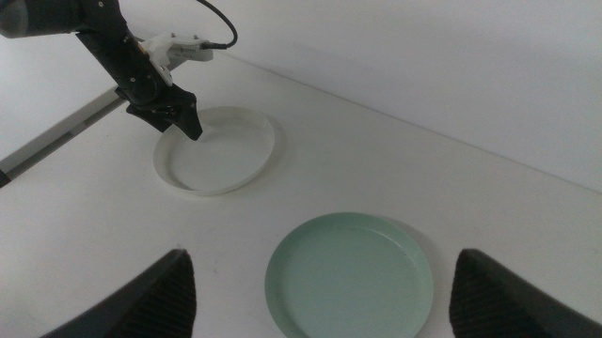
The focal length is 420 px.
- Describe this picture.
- A black robot arm reaches over a white dish on a pale surface, with a pale green dish nearer the camera and dark gripper fingers at the bottom edges.
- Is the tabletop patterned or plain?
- The tabletop is plain, with no obvious pattern.
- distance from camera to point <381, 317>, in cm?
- The camera is separated from point <381, 317> by 46.1 centimetres.
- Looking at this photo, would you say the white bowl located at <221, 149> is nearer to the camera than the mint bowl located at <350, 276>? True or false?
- false
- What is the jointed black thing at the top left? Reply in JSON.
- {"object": "robot arm"}
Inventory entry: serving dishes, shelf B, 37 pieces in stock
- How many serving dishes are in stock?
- 37 pieces
